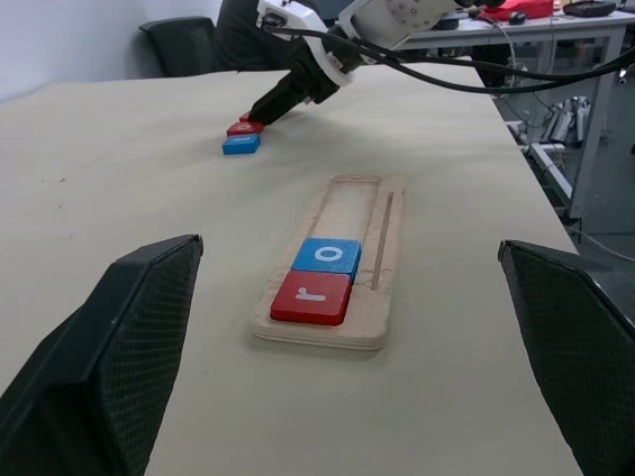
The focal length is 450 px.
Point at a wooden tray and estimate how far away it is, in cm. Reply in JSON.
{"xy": [359, 207], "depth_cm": 29.0}
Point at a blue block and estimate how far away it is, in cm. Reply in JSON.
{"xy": [336, 256], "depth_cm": 22.3}
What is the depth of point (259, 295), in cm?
23.2
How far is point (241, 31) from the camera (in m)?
0.898
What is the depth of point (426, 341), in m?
0.192
